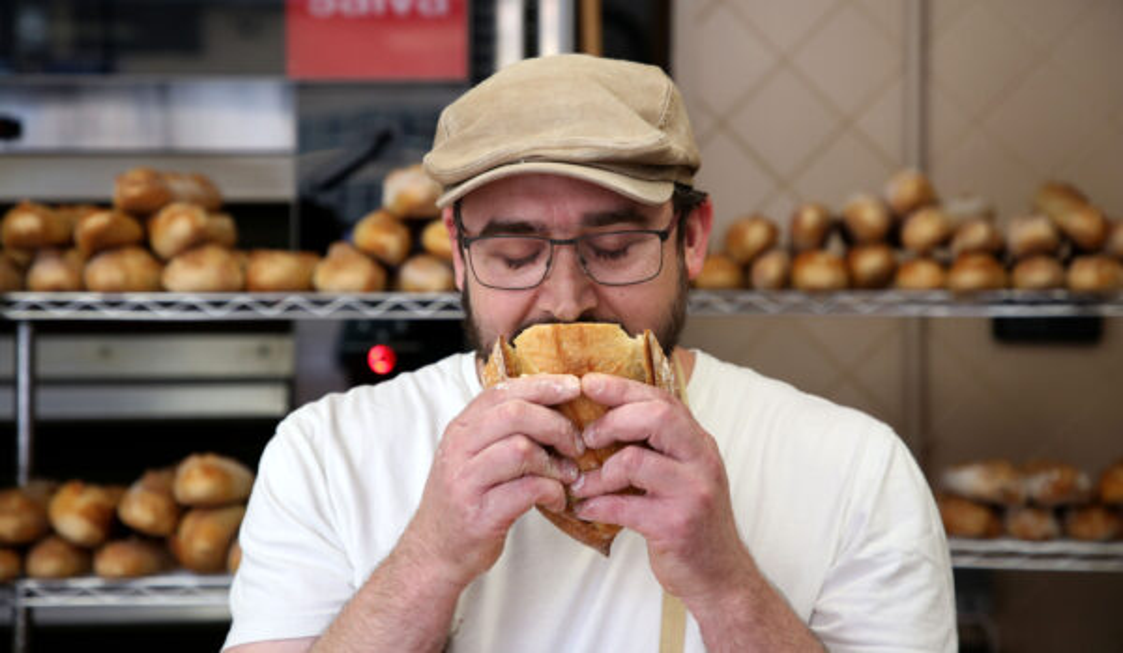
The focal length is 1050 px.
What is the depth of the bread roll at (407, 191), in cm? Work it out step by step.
Edge pixels: (381, 191), (440, 191)
Physical size ≈ 11.8 cm
Size in the image = 440 - 381 = 59 px
Depth = focal length * physical size / size in the image = 1050 * 11.8 / 59 = 210.0 cm
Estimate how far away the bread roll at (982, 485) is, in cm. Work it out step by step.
Edge pixels: (939, 481), (1023, 481)
Physical size ≈ 17.4 cm
Size in the image = 1023 - 939 = 84 px
Depth = focal length * physical size / size in the image = 1050 * 17.4 / 84 = 217.5 cm
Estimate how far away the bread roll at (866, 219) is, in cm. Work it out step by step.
Edge pixels: (841, 219), (892, 219)
Physical size ≈ 10.5 cm
Size in the image = 892 - 841 = 51 px
Depth = focal length * physical size / size in the image = 1050 * 10.5 / 51 = 216.2 cm
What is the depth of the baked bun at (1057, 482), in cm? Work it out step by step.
Edge pixels: (1022, 485), (1092, 485)
Physical size ≈ 14.1 cm
Size in the image = 1092 - 1022 = 70 px
Depth = focal length * physical size / size in the image = 1050 * 14.1 / 70 = 211.5 cm
